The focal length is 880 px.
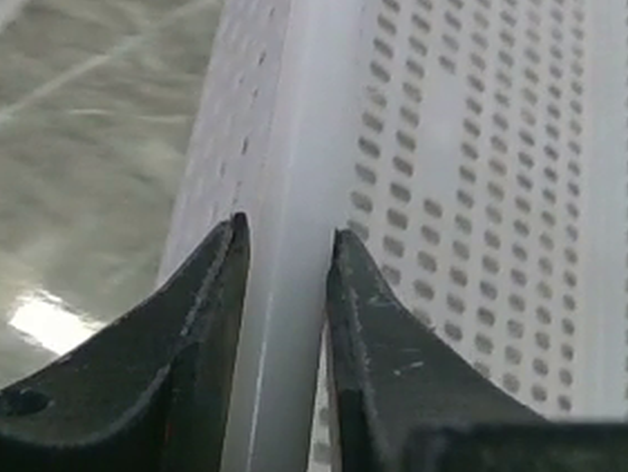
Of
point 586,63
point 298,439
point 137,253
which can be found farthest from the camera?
point 586,63

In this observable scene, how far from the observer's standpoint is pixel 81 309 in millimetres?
317

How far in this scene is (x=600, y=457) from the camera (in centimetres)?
3.3

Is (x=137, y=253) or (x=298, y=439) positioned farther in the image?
(x=137, y=253)

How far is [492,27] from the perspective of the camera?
33.3 centimetres

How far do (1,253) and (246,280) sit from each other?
21.7cm

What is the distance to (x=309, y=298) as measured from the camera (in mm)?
126

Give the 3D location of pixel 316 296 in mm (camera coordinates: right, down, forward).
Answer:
(0, 8, 126)

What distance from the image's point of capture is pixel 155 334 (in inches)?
3.79

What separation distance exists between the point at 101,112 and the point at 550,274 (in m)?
0.180

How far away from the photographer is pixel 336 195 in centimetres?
13.3

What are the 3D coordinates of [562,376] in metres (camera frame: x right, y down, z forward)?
(0.086, 0.048, 0.309)

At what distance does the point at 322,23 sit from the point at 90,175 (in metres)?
0.203

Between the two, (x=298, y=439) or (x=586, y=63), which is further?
(x=586, y=63)

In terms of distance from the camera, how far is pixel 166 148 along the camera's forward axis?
33.8 cm

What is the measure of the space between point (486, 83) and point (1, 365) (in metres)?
0.200

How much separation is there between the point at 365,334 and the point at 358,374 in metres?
0.011

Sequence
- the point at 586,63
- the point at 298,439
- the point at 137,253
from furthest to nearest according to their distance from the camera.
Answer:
1. the point at 586,63
2. the point at 137,253
3. the point at 298,439

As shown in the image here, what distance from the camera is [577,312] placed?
1.070 feet

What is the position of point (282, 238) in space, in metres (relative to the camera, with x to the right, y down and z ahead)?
(-0.004, 0.000, 0.126)

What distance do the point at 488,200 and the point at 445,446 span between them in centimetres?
28.4

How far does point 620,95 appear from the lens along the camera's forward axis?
35.6 centimetres
